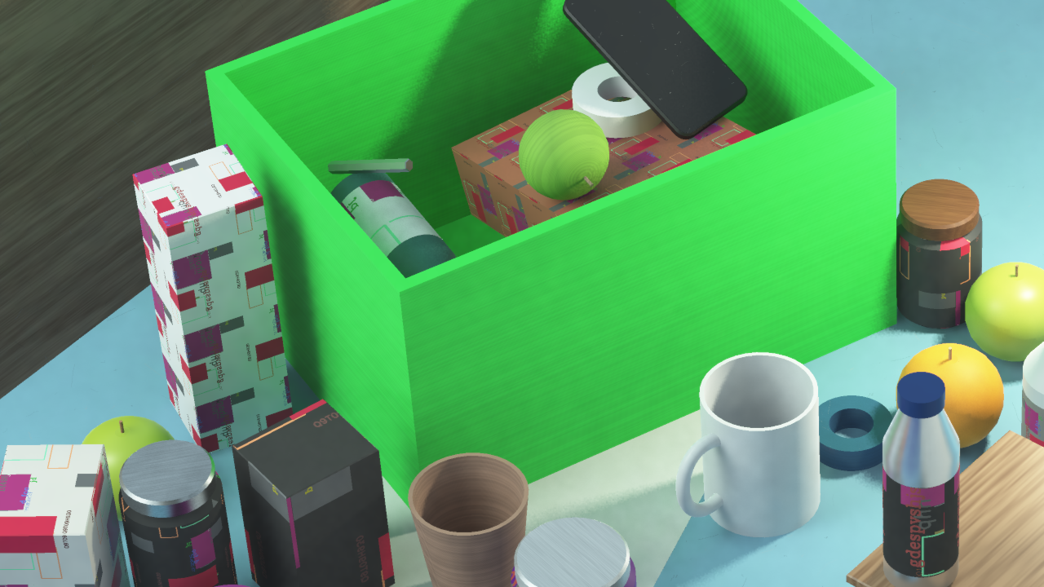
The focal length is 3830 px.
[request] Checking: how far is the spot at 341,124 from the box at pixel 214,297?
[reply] Roughly 0.7 feet.
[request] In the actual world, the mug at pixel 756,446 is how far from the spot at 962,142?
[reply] Roughly 1.6 feet.
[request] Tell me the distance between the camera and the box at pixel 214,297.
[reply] Roughly 8.9 feet.
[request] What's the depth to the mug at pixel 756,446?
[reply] Roughly 8.6 feet.
